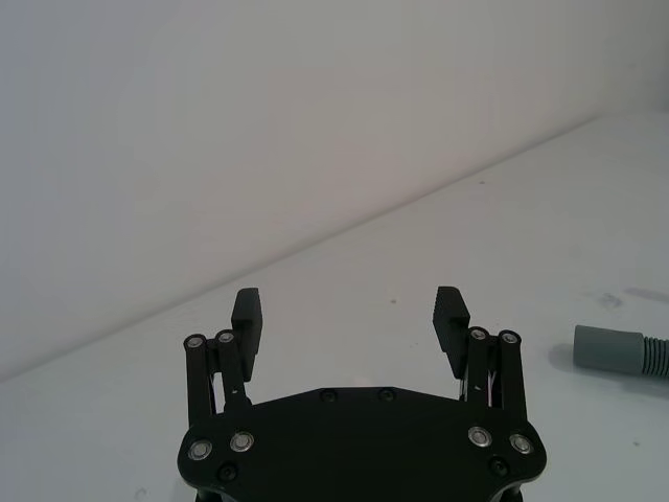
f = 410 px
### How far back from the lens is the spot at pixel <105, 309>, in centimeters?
~44.5 centimeters

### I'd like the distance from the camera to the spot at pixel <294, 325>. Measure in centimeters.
~39.5 centimeters

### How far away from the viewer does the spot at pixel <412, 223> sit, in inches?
~20.0 inches

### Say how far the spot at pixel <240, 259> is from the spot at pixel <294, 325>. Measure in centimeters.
~13.8 centimeters

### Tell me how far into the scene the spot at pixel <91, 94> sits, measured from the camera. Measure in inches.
~14.3 inches

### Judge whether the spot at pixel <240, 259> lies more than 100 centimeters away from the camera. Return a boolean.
false

